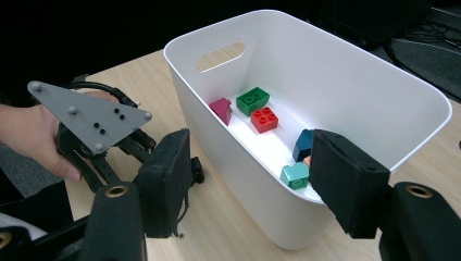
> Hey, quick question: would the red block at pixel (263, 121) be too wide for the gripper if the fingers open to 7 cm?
No.
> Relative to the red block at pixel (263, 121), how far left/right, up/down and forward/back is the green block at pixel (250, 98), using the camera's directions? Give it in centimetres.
1.7 cm to the left, 3.9 cm up, 3.5 cm forward.
